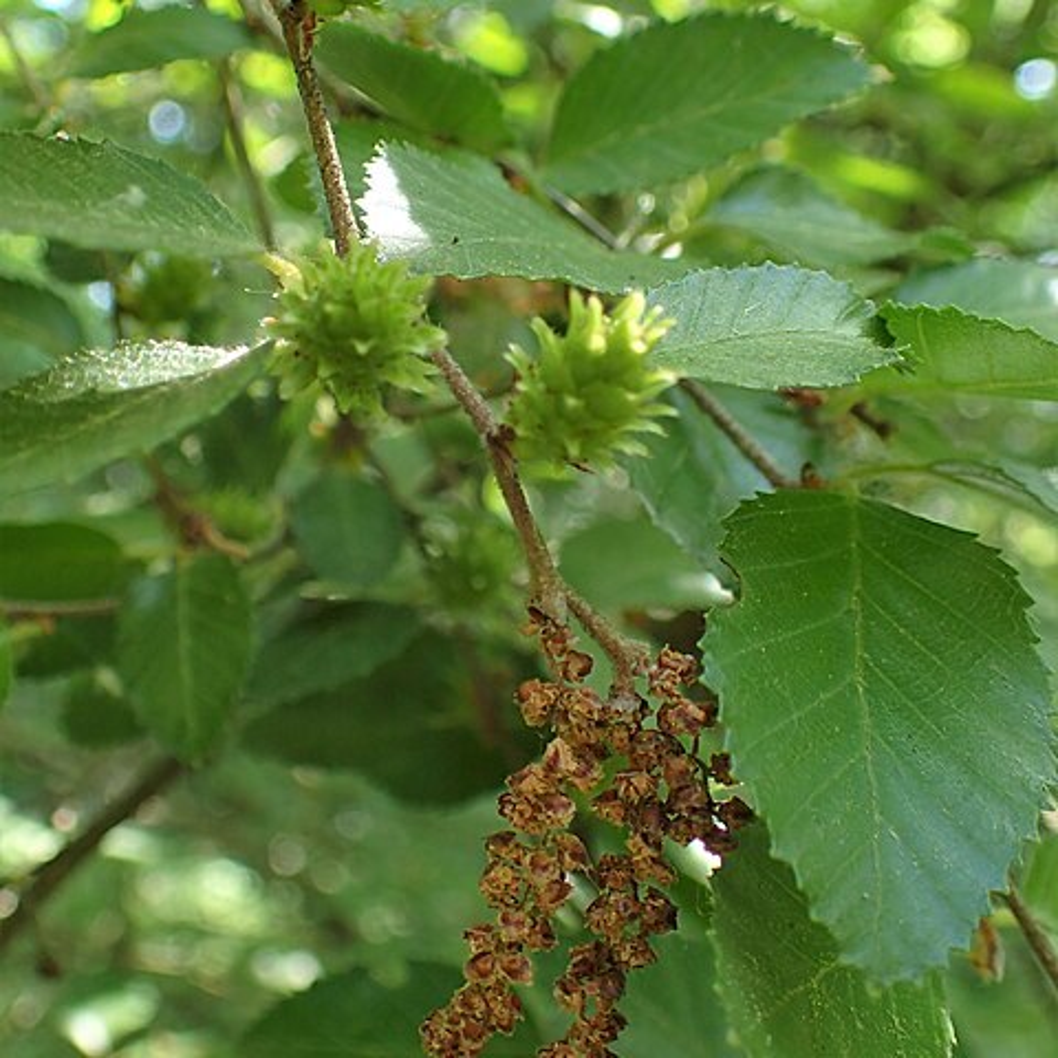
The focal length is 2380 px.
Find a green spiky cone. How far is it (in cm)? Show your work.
Pixel: (589, 384)
Edge pixels: (534, 461), (644, 298)
Size in pixels = sqrt((644 - 534)**2 + (461 - 298)**2) = 197 px
Real size ~ 1.9 cm
Distance from the camera = focal length * real size / size in pixels = 2380 * 1.9 / 197 = 23.0 cm
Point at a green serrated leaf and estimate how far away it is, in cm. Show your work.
Pixel: (880, 717)
Edge pixels: (827, 497), (942, 964)
Size in pixels = sqrt((942 - 827)**2 + (964 - 497)**2) = 481 px
Real size ~ 5.0 cm
Distance from the camera = focal length * real size / size in pixels = 2380 * 5.0 / 481 = 24.7 cm
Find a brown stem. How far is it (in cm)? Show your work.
Pixel: (530, 534)
Edge pixels: (437, 353), (627, 688)
Size in pixels = sqrt((627 - 437)**2 + (688 - 353)**2) = 385 px
Real size ~ 4.0 cm
Distance from the camera = focal length * real size / size in pixels = 2380 * 4.0 / 385 = 24.7 cm
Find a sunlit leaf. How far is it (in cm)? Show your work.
Pixel: (691, 100)
Edge pixels: (549, 146), (847, 49)
Size in pixels = sqrt((847 - 549)**2 + (146 - 49)**2) = 313 px
Real size ~ 4.4 cm
Distance from the camera = focal length * real size / size in pixels = 2380 * 4.4 / 313 = 33.5 cm
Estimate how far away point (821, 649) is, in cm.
25.1
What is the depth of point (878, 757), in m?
0.242
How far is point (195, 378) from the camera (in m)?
0.235
